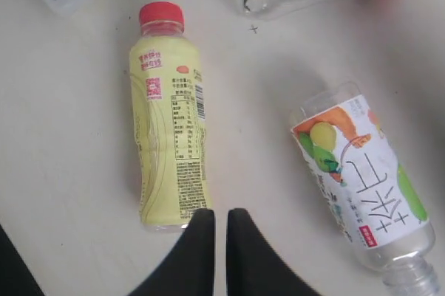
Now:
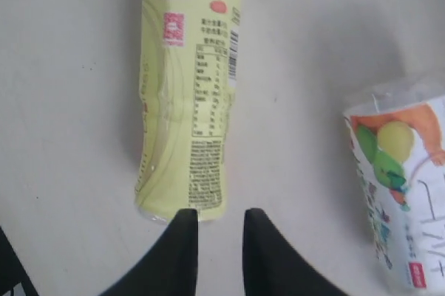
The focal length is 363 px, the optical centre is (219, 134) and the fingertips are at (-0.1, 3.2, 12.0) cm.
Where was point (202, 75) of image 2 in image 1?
[178, 115]
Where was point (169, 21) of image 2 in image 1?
[150, 84]
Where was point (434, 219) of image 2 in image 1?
[366, 188]
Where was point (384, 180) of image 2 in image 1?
[324, 167]
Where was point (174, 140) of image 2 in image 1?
[163, 165]
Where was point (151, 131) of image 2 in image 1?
[146, 164]
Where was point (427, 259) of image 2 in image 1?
[371, 221]
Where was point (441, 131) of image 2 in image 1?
[353, 123]
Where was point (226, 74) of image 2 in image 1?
[196, 114]
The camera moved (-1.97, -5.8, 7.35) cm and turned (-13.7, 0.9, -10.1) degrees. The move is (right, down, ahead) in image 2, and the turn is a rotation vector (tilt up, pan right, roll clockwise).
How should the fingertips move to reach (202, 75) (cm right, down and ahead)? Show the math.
Same point in image 1: (178, 115)
Lens distortion: small
With the camera's turn undone = (178, 115) rotated by (13.7, -0.9, 10.1) degrees = (182, 18)
Shift in y = 18 - 75 = -57 px
Pixels from centre = 18 - 134 = -116 px
Depth = (focal length * move down - pixels from centre * move ahead) / shift = (363 * (-5.8) - (-116) * 7.35) / (-57) = (-2105.4 - (-852.6)) / (-57) = -1252.8 / (-57) = 22.0 cm
Right of the camera = (x - centre x) * depth / focal length = (202 - 219) * 22.0 / 363 = -1.0 cm
Down from the camera = (y - centre y) * depth / focal length = (75 - 134) * 22.0 / 363 = -3.6 cm
From the fingertips = (right, down, depth) - fingertips = (-1.0, -3.6, 22.0) - (-0.1, 3.2, 12.0) = (-0.9, -6.8, 10.0) cm
Between the fingers? no
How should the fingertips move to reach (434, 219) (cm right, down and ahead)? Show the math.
Same point in image 1: (366, 188)
Lens distortion: small
With the camera's turn undone = (366, 188) rotated by (13.7, -0.9, 10.1) degrees = (353, 125)
Shift in y = 125 - 219 = -94 px
Pixels from centre = 125 - 134 = -9 px
Depth = (focal length * move down - pixels from centre * move ahead) / shift = (363 * (-5.8) - (-9) * 7.35) / (-94) = (-2105.4 - (-66.15)) / (-94) = -2039.25 / (-94) = 21.7 cm
Right of the camera: about 12.7 cm
Down from the camera: about 5.0 cm
From the fingertips = (right, down, depth) - fingertips = (12.7, 5.0, 21.7) - (-0.1, 3.2, 12.0) = (12.8, 1.8, 9.7) cm
Between the fingers? no
